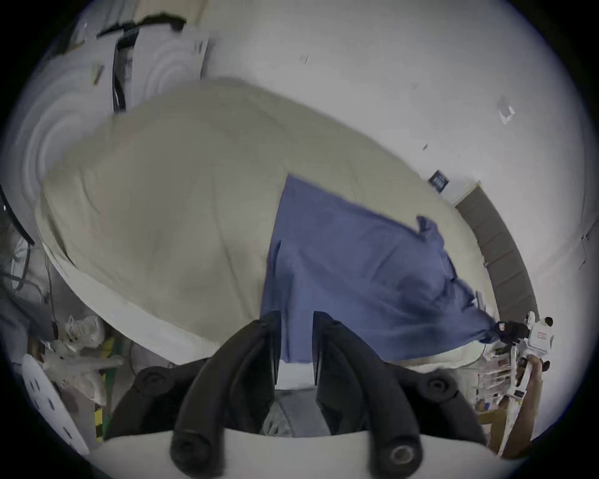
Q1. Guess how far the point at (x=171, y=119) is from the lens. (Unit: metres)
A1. Close to 0.332 m.

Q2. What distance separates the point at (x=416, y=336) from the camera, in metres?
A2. The point at (x=416, y=336) sits about 0.286 m away.

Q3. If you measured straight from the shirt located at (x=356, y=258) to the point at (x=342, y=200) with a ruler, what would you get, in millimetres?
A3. Straight line: 146 mm.

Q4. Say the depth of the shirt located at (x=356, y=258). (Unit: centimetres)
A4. About 32.0 cm from the camera.

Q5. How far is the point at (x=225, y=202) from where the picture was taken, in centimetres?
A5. Close to 27.5 cm.

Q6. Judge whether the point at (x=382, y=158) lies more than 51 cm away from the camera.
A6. Yep

